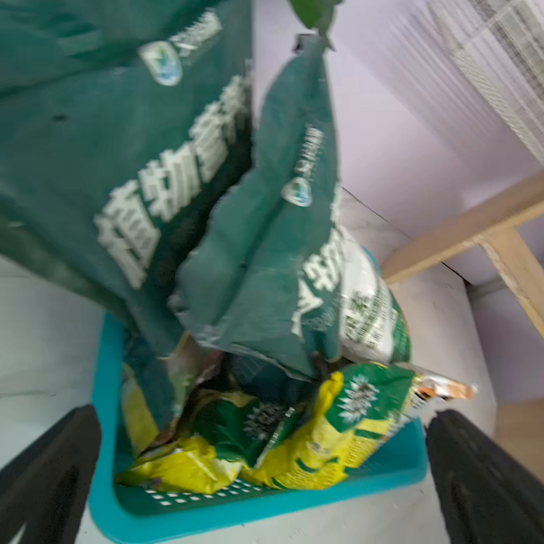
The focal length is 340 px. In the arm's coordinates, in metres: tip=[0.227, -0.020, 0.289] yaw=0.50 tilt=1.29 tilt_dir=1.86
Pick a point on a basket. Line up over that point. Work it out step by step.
Basket: at (135, 515)
Spot straight below the gripper: (107, 501)
Offset right in the image ≈ 0.018 m
Offset up in the image ≈ -0.004 m
Image right, in the arm's axes = (cos(yaw), sin(yaw)) = (cos(0.50), sin(0.50)) = (0.878, 0.479)
Image up, in the arm's axes = (-sin(yaw), cos(yaw)) = (-0.479, 0.878)
Move = offset right × image right + offset up × image up = 0.018 × (0.878, 0.479) + (-0.004) × (-0.479, 0.878) = (0.018, 0.005) m
Goal = tip + move = (0.227, -0.020) + (0.018, 0.005) = (0.245, -0.015) m
Distance to move = √(0.018² + 0.005²) = 0.019 m
Lined up to begin with (within 0.02 m)? 0.019 < 0.02, so yes
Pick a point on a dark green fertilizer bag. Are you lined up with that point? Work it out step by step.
Dark green fertilizer bag: at (254, 299)
Spot straight below the gripper: (107, 501)
Offset right in the image ≈ 0.013 m
Offset up in the image ≈ 0.059 m
Image right, in the arm's axes = (cos(yaw), sin(yaw)) = (cos(0.50), sin(0.50)) = (0.878, 0.479)
Image up, in the arm's axes = (-sin(yaw), cos(yaw)) = (-0.479, 0.878)
Move = offset right × image right + offset up × image up = 0.013 × (0.878, 0.479) + 0.059 × (-0.479, 0.878) = (-0.017, 0.058) m
Goal = tip + move = (0.227, -0.020) + (-0.017, 0.058) = (0.210, 0.038) m
Distance to move = √((-0.017)² + 0.058²) = 0.060 m
Lined up (within 0.02 m)? 0.060 ≥ 0.02, so no
